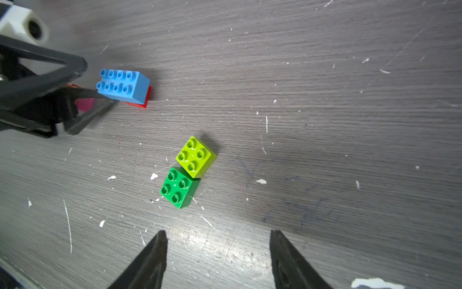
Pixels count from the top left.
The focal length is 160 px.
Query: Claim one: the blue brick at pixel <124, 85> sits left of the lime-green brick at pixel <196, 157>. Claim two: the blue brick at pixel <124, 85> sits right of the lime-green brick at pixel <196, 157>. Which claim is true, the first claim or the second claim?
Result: the first claim
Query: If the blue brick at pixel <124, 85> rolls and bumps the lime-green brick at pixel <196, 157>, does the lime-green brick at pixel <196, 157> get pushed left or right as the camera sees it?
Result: right
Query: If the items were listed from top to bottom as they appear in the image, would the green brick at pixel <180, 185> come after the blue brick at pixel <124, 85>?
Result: yes
